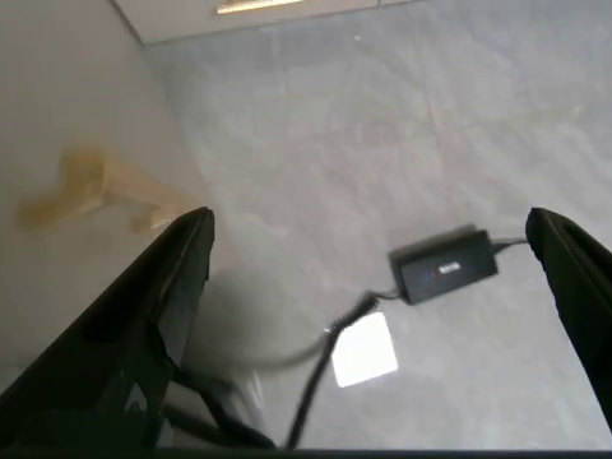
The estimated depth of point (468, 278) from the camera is 86.7 centimetres.
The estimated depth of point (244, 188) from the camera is 85.5 centimetres.
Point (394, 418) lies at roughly 90.1 centimetres from the camera.
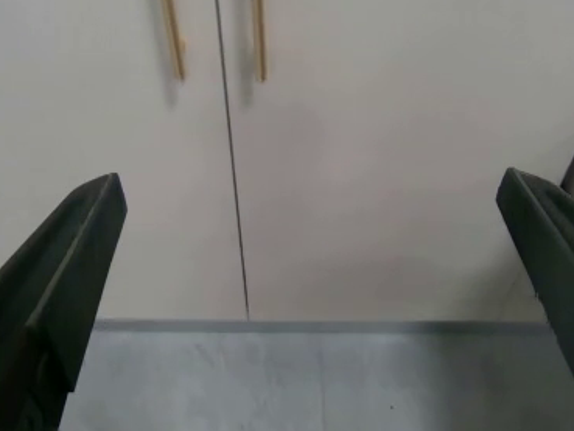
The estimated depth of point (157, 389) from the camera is 86.4 centimetres.
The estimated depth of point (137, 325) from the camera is 92.8 centimetres.
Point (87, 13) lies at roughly 48.5 centimetres from the camera.
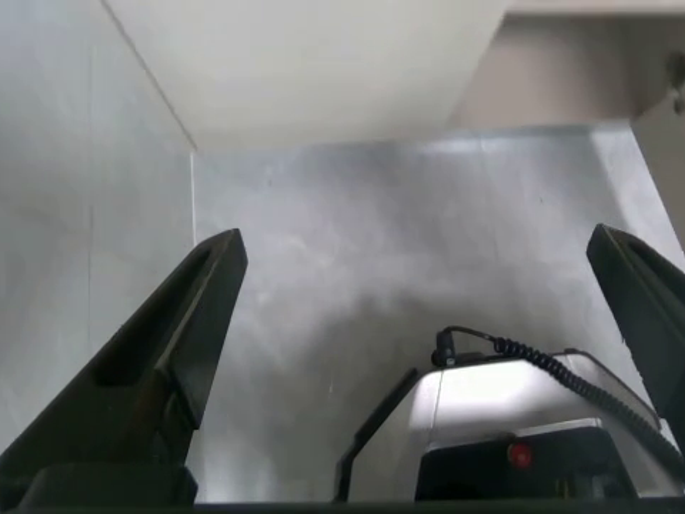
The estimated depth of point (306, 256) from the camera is 87.0 centimetres.
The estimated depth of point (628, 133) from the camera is 96.0 centimetres.
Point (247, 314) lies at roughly 84.4 centimetres from the camera.
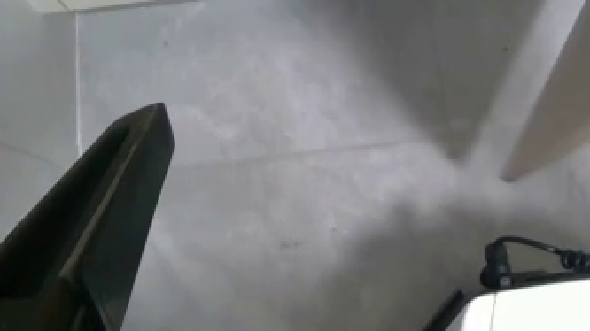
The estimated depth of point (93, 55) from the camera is 92.4 centimetres.
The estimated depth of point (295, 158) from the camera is 88.6 centimetres.
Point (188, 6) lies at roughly 92.6 centimetres from the camera.
